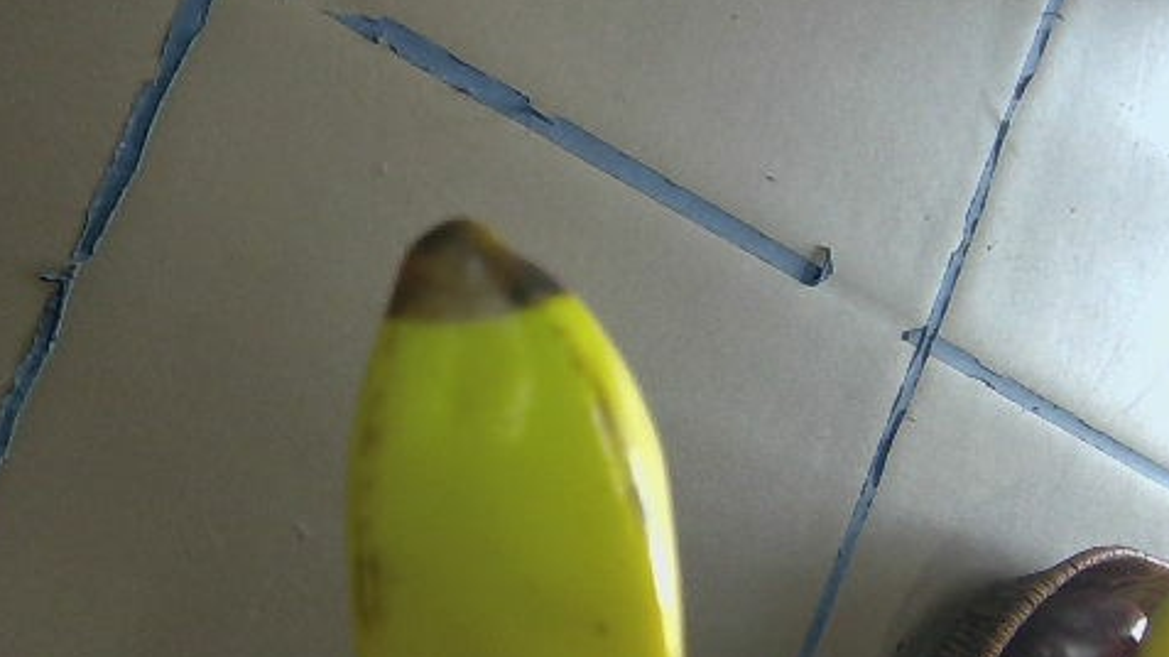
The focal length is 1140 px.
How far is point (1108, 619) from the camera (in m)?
0.59
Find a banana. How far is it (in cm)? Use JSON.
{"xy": [508, 484], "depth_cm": 12.5}
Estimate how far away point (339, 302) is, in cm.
37.8
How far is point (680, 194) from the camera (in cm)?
45.2
